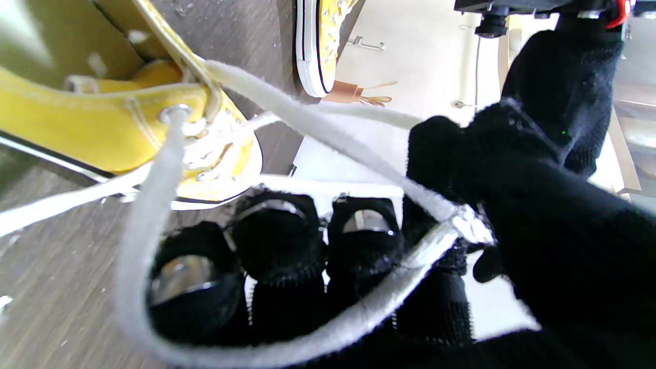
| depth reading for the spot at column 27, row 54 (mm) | 98 |
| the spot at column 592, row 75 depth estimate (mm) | 183 |
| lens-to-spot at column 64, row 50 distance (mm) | 109 |
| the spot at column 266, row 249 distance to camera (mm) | 67 |
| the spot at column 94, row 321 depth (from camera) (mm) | 178 |
